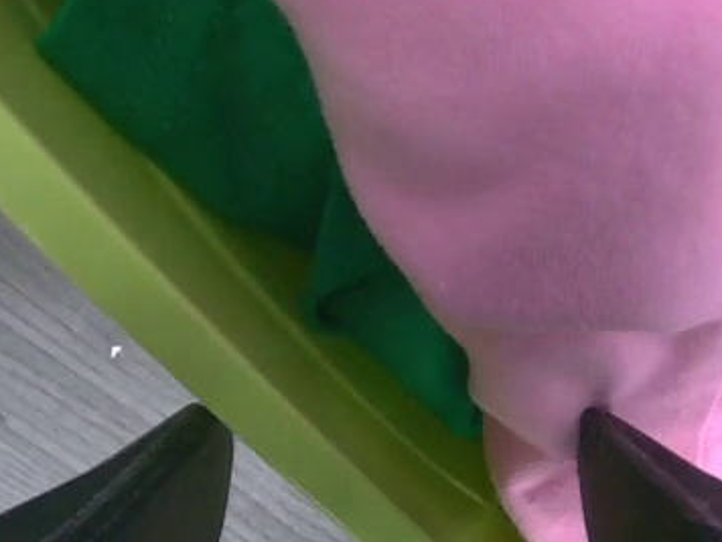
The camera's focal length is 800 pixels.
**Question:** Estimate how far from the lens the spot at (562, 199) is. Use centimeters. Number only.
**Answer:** 11.4

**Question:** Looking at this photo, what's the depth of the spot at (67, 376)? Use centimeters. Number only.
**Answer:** 18.4

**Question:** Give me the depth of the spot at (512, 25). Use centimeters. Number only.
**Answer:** 10.5

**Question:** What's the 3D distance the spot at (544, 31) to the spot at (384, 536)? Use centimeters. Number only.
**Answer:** 8.1

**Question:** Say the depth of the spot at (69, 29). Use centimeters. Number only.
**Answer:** 11.4

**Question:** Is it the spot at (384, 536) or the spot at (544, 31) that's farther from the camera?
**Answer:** spot at (384, 536)

